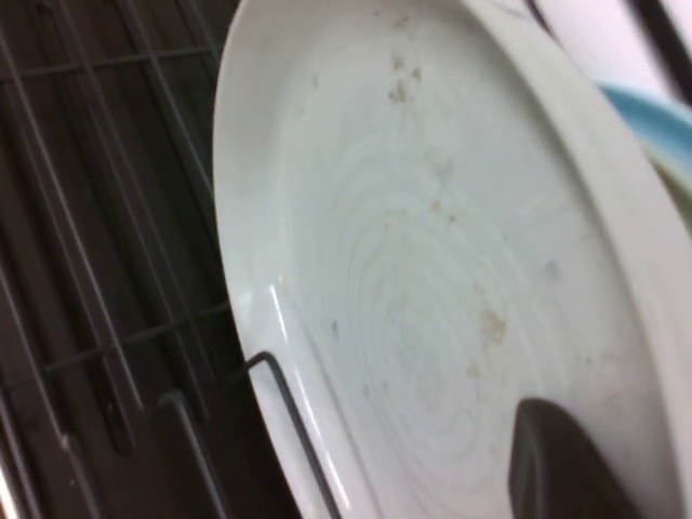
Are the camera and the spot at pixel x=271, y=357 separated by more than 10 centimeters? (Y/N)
Y
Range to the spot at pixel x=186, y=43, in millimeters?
335 millimeters
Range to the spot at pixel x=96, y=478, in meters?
0.256 meters
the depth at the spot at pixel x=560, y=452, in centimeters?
9.2 centimeters
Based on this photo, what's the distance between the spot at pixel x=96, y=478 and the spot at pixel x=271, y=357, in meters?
0.095 meters
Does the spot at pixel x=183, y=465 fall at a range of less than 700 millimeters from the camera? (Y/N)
Y
